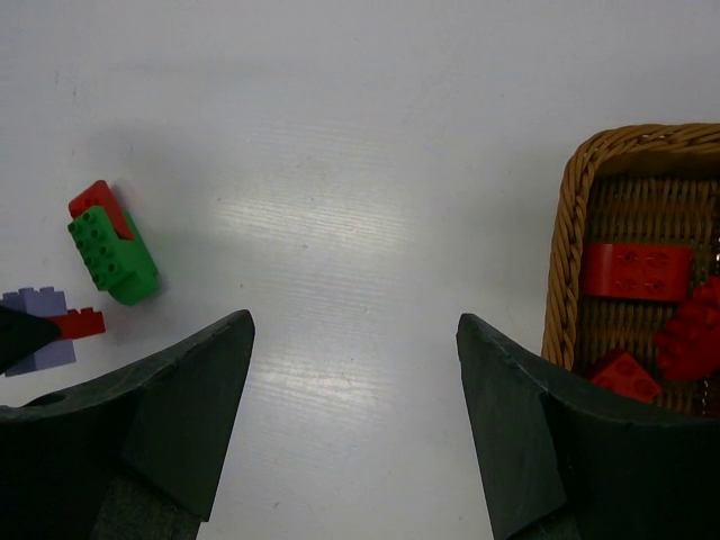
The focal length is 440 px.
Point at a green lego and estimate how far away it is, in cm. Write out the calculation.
Position in the image: (124, 270)
Endpoints: (91, 207), (138, 301)
Size in the image = sqrt((138 - 91)^2 + (301 - 207)^2) = 105 px
Actual size: about 8.3 cm
Distance = focal length * actual size / size in the image = 440 * 8.3 / 105 = 34.8 cm
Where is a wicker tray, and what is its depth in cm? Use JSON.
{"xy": [641, 185], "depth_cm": 29.2}
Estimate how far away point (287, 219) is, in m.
0.35
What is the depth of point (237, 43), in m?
0.37
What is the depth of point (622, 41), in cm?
30.1
